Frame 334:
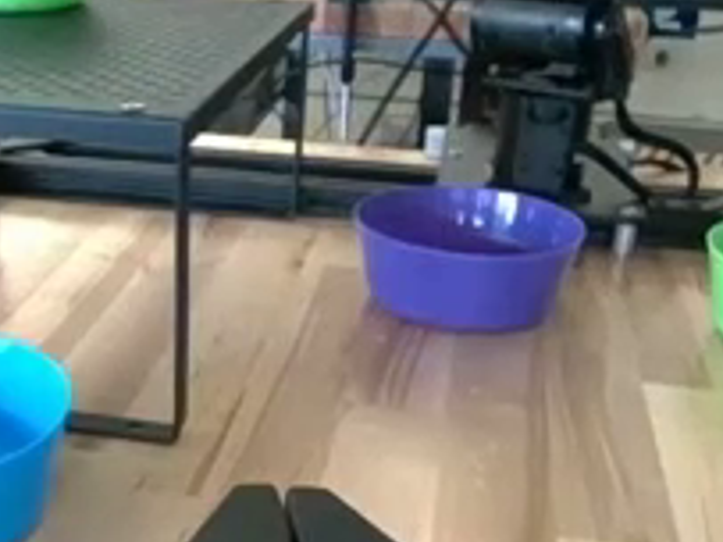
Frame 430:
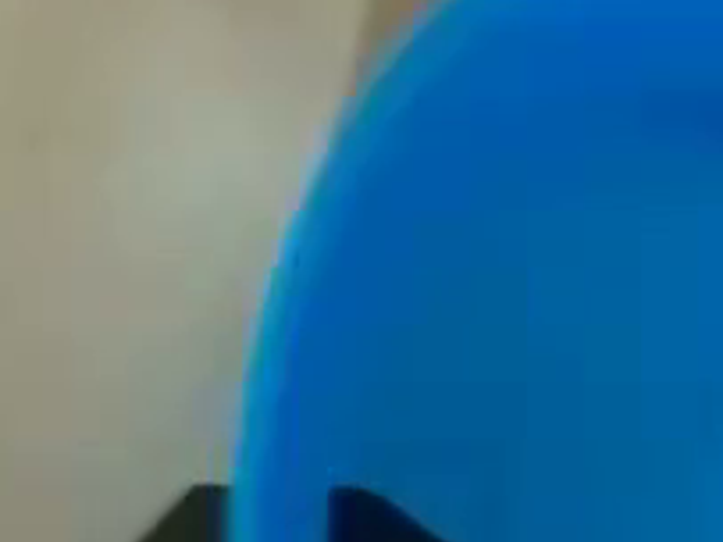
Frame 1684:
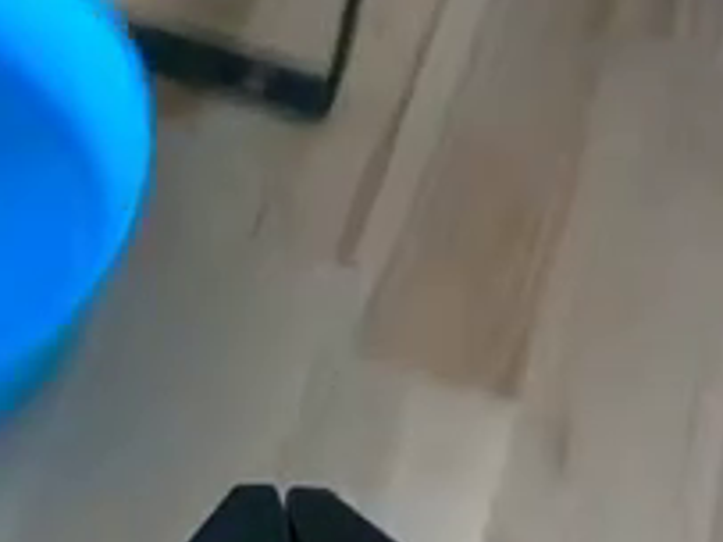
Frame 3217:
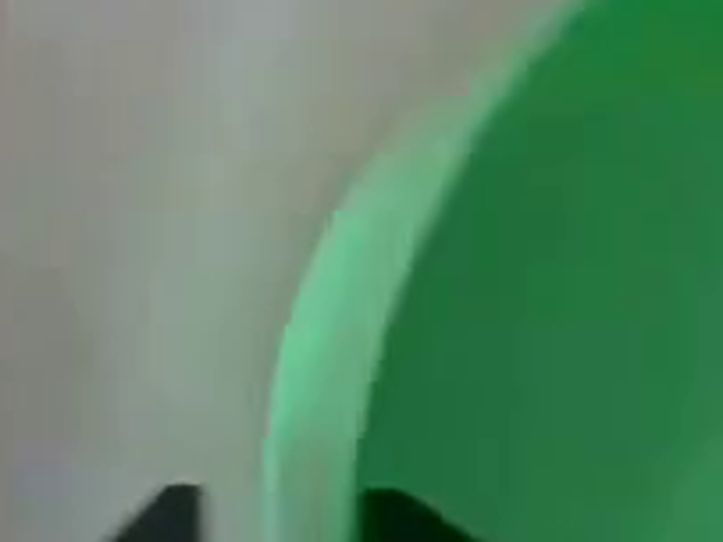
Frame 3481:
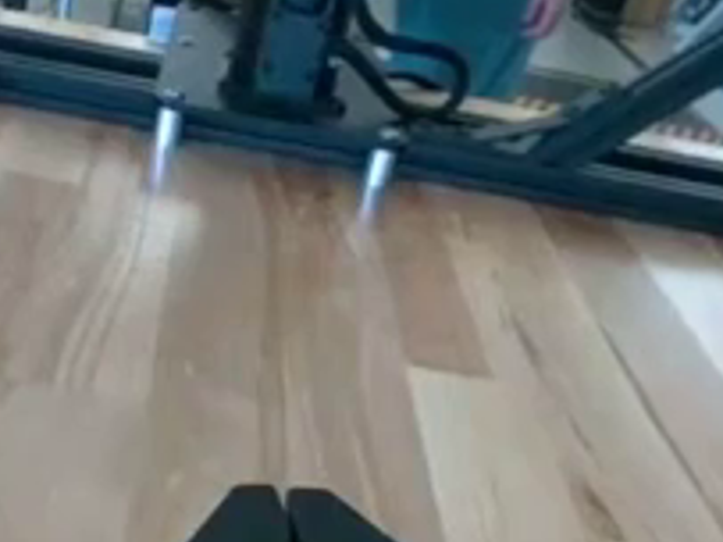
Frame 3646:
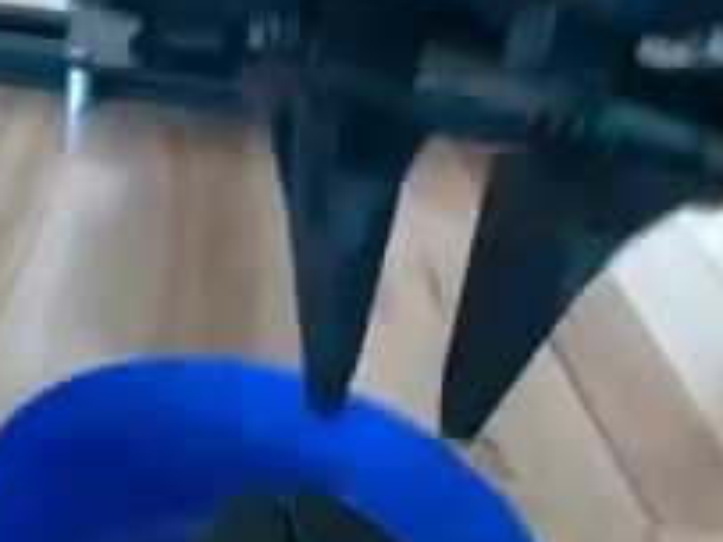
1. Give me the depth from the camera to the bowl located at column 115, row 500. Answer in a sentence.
The bowl located at column 115, row 500 sits 24.9 cm from the camera.
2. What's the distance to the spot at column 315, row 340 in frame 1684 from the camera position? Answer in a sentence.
From the lens, the spot at column 315, row 340 in frame 1684 is about 25.3 cm away.
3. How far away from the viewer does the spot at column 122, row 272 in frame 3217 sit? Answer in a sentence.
The z-distance from the camera to the spot at column 122, row 272 in frame 3217 is 11.3 cm.
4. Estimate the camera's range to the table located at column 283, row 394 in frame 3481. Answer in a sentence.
The distance between the lens and the table located at column 283, row 394 in frame 3481 is 37.8 cm.
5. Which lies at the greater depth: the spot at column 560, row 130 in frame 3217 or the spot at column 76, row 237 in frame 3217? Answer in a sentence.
Between the spot at column 560, row 130 in frame 3217 and the spot at column 76, row 237 in frame 3217, the object deeper in the scene is the spot at column 560, row 130 in frame 3217.
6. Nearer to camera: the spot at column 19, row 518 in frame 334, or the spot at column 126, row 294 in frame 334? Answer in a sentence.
Between the spot at column 19, row 518 in frame 334 and the spot at column 126, row 294 in frame 334, the one that comes first in depth is the spot at column 19, row 518 in frame 334.
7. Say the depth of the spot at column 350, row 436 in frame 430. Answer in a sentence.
Relative to the camera, the spot at column 350, row 436 in frame 430 sits at a depth of 10.9 cm.
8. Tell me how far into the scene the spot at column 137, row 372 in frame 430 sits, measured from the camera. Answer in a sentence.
The camera's distance to the spot at column 137, row 372 in frame 430 comes out to 12.6 cm.
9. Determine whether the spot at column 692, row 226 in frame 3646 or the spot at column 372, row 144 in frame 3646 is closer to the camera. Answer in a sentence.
Measured from the camera, the closer of the spot at column 692, row 226 in frame 3646 and the spot at column 372, row 144 in frame 3646 is the spot at column 372, row 144 in frame 3646.
